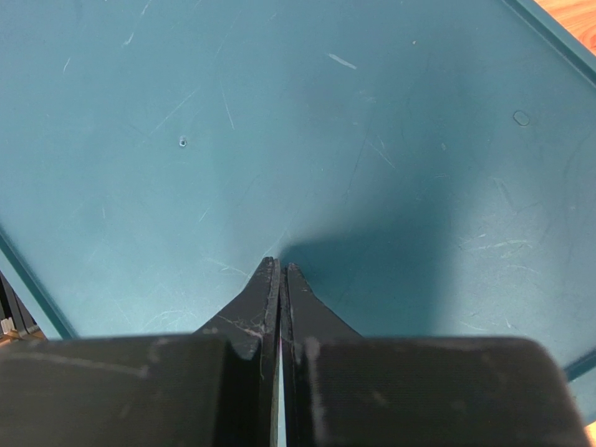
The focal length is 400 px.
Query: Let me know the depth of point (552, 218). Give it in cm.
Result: 12.5 centimetres
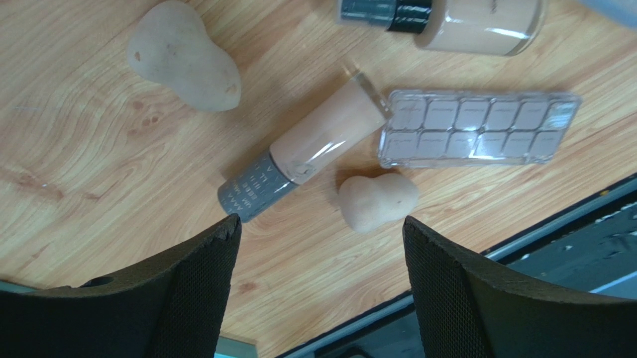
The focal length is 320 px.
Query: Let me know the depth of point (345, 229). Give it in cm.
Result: 26.3 centimetres
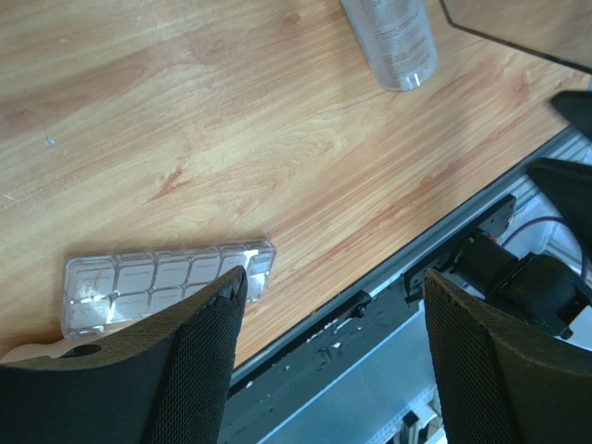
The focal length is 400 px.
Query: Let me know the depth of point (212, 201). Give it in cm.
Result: 25.3 centimetres
